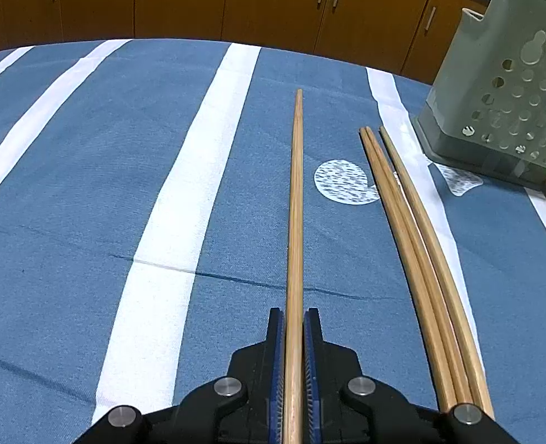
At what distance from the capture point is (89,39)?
1.214 metres

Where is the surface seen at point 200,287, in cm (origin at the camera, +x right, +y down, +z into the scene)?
(-3.0, 2.6, 13.7)

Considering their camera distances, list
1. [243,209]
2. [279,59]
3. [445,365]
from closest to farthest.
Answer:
[445,365], [243,209], [279,59]

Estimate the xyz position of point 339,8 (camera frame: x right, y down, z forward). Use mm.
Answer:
(243, -826, 1116)

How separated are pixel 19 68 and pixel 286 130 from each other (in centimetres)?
28.1

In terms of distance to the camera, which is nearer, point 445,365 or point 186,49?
point 445,365

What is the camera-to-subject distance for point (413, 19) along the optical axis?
3.632ft

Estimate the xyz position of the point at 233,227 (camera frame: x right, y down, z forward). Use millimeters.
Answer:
(-18, 2, 159)

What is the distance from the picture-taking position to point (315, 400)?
73mm

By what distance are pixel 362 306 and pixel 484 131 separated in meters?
0.162

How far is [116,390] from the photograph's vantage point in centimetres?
10.3

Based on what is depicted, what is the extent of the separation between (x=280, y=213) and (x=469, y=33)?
0.172 meters

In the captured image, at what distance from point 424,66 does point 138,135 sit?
4.686ft

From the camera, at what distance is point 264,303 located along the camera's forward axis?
0.447ft

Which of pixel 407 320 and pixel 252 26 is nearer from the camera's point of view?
pixel 407 320

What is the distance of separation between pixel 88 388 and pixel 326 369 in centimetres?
8.7

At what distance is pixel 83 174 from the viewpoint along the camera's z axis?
0.548 ft

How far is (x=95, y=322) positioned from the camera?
11.9 centimetres

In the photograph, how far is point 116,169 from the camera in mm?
173

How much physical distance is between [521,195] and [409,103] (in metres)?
0.128

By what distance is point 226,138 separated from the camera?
0.202m

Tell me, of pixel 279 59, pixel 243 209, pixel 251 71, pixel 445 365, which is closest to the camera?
pixel 445 365

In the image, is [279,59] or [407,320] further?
[279,59]
